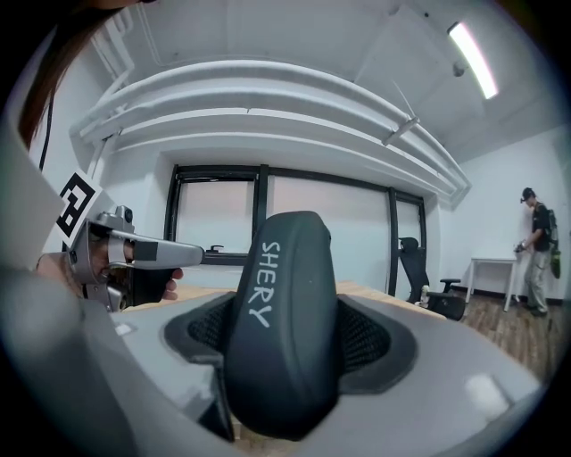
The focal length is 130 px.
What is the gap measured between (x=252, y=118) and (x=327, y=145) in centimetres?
69.9

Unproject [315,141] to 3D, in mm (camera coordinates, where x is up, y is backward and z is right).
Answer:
(786, -1085, 259)

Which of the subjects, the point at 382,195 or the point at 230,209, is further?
the point at 382,195

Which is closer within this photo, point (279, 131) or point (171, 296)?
point (171, 296)

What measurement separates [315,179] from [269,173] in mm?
488

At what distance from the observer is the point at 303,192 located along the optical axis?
4.521 ft

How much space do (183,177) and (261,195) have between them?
0.827 m

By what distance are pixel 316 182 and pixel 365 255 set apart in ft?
3.450

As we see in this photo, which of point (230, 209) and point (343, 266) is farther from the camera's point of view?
point (343, 266)

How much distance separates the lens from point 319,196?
1410mm

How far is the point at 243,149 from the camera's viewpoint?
3.181ft

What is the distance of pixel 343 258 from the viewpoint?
1.428 m

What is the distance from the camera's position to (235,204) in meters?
1.224

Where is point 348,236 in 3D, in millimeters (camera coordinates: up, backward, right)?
(-102, -1452, 701)

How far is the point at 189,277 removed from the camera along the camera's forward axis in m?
1.086

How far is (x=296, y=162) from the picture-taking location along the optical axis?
3.888ft

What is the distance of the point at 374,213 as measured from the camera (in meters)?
1.546
